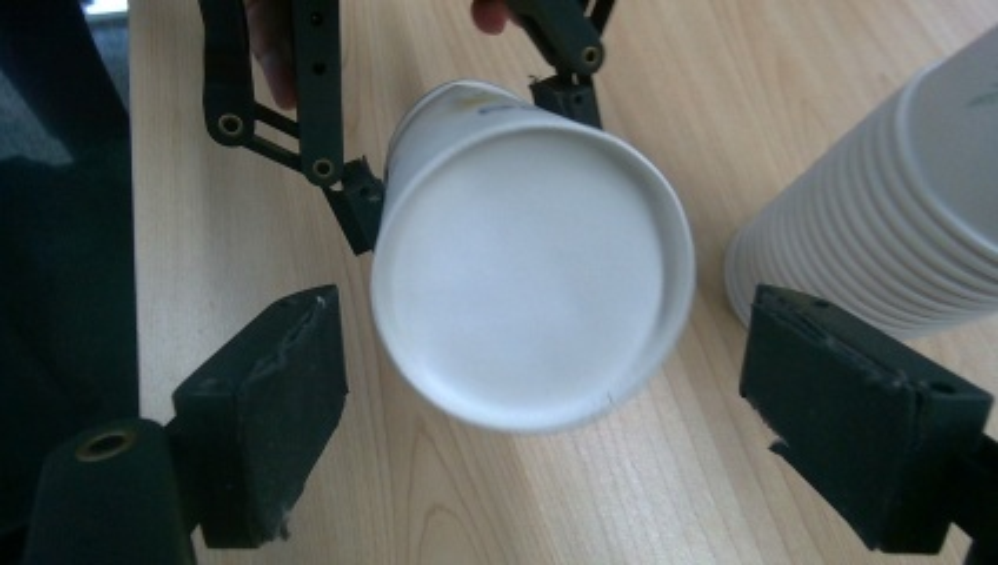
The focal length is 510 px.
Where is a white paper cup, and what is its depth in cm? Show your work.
Pixel: (530, 276)
Edge pixels: (459, 417), (582, 127)
Size in pixels = sqrt((582 - 459)^2 + (417 - 127)^2) = 315 px
Real size ≈ 6.0 cm
Depth = focal length * real size / size in pixels = 510 * 6.0 / 315 = 9.7 cm
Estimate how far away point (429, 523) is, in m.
0.19
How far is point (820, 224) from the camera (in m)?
0.17
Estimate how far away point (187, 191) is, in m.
0.23
